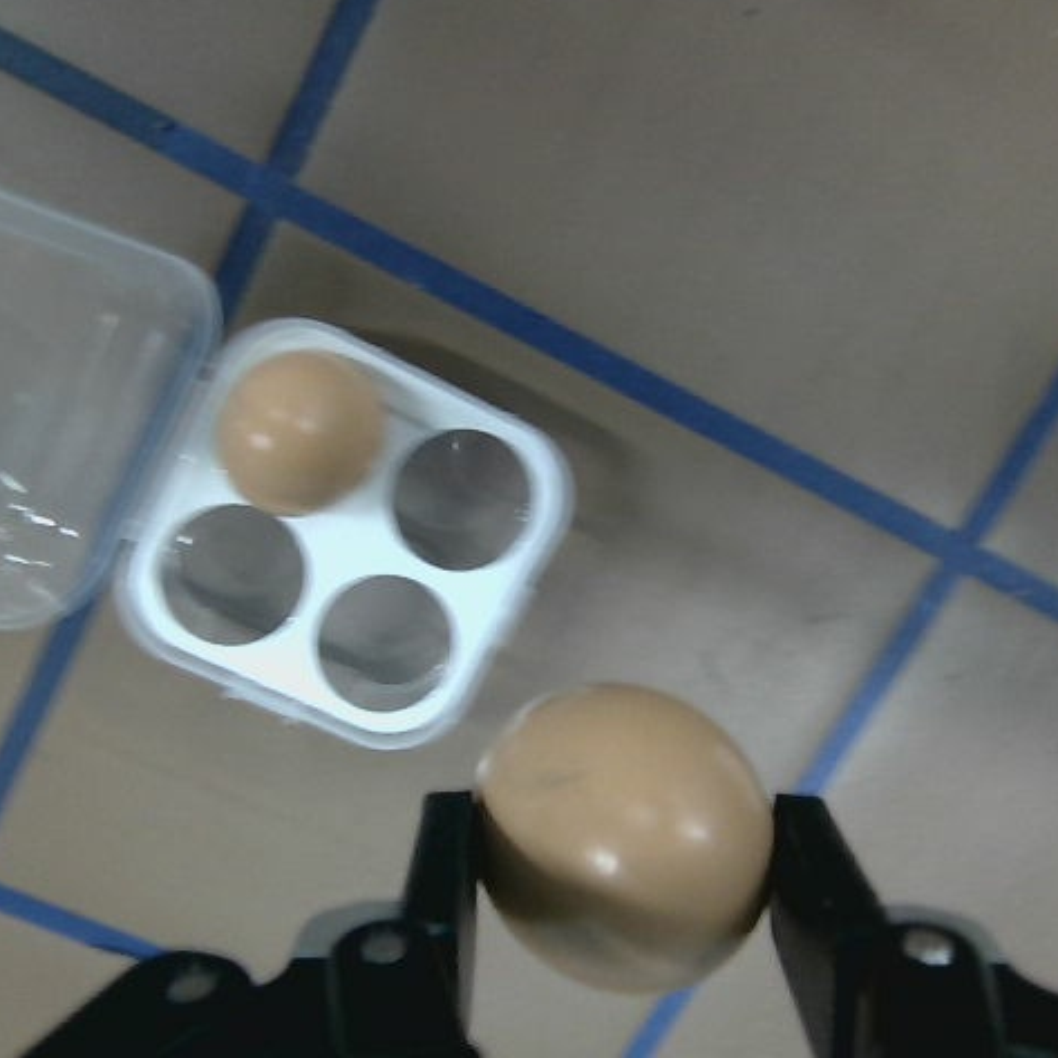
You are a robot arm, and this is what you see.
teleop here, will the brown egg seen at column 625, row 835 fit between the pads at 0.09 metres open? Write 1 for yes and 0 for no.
1
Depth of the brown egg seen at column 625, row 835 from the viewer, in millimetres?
Along the camera's viewing axis, the brown egg seen at column 625, row 835 is 136 millimetres out.
